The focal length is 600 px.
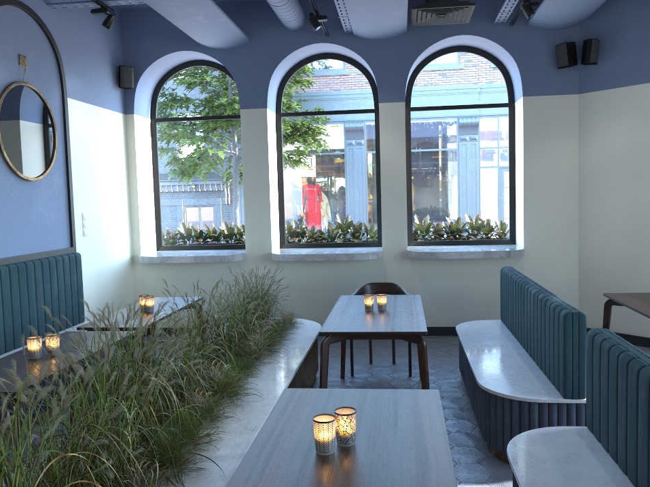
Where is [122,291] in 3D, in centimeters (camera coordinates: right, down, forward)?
(-236, 57, 706)

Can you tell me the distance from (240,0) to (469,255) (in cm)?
388

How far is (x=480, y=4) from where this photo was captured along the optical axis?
660 cm

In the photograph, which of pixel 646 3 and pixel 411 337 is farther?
pixel 646 3

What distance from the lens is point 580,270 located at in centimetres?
668

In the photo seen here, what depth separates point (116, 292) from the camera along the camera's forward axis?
6909 millimetres

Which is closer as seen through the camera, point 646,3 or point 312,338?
point 312,338

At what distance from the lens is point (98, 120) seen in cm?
656

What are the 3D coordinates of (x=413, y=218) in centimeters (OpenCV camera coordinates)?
(109, -31, 737)

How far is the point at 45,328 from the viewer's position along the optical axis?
5.40 metres

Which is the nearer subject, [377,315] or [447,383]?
[377,315]

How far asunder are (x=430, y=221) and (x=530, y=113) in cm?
169

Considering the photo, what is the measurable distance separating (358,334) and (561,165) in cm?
392

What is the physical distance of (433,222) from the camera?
24.1ft

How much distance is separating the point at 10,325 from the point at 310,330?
2444 mm

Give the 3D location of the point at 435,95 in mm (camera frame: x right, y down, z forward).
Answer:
(1333, -1778, 7221)

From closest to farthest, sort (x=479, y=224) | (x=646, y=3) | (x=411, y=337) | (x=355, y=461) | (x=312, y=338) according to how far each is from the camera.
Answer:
(x=355, y=461) → (x=411, y=337) → (x=312, y=338) → (x=646, y=3) → (x=479, y=224)

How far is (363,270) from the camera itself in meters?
7.00

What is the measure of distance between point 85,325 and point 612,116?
17.9 feet

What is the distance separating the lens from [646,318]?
6.14 m

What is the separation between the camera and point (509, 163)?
23.5ft

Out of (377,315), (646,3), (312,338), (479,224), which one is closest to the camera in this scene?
(377,315)

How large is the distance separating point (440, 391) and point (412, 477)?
322 cm
